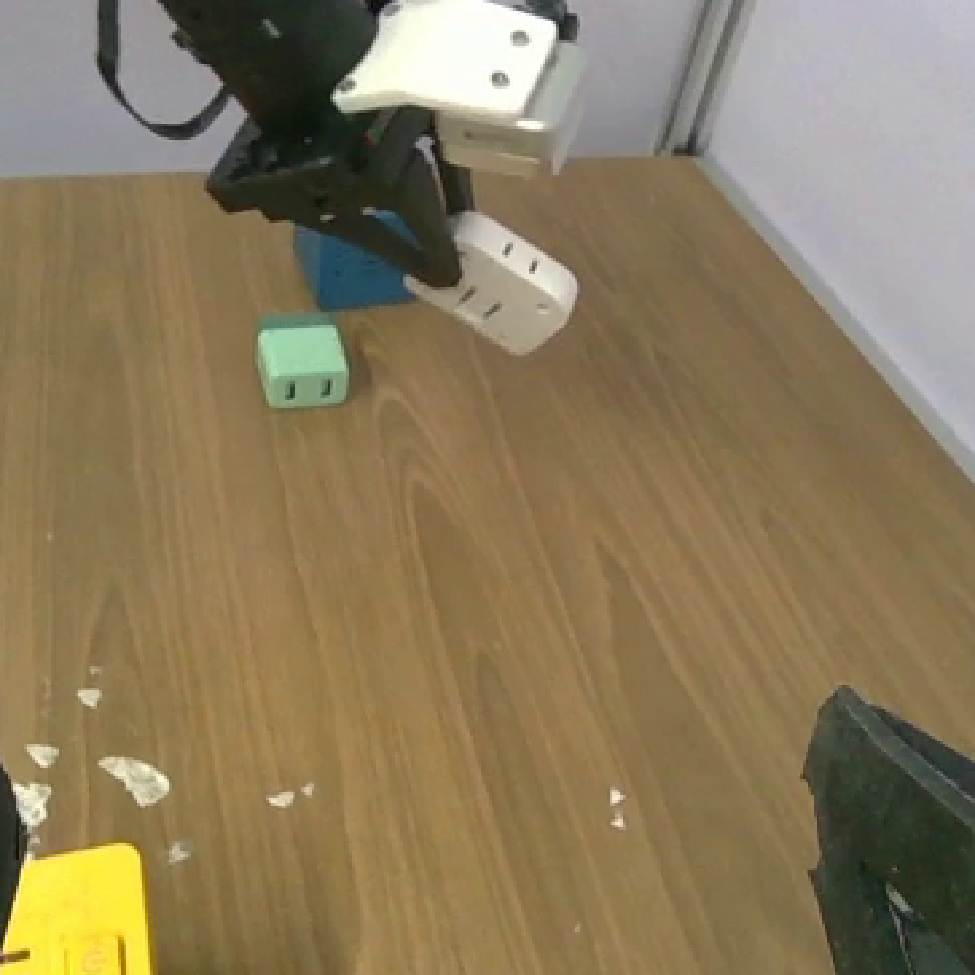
<question>To crop this photo so the block near (302, 353) stays in but the plug near (517, 299) is cut off, which side should I trim from, left or right?</question>
<answer>right</answer>
<question>If a scanner bar swept this photo starting at its right side, which would it pass over sooner, the block near (302, 353) or the plug near (517, 299)?</question>
<answer>the plug</answer>
